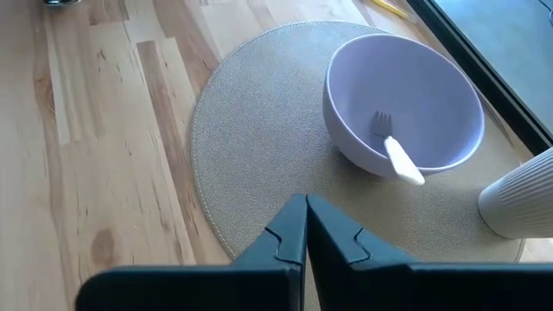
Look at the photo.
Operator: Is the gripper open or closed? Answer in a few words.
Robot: Closed, or nearly so.
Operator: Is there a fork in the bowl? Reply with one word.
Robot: Yes
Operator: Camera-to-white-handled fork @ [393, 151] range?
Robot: about 21.7 centimeters
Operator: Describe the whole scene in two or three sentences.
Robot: A round, grey-beige placemat lies on a wooden surface, with a pale purple bowl on it that holds a fork with a white handle. A ribbed, whitish cup-like object is at the right edge, and part of a dark-edged panel shows in the top right corner. The dark gripper reaches in from the bottom of the view.
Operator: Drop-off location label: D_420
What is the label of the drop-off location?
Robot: The drop-off location label is D_420.
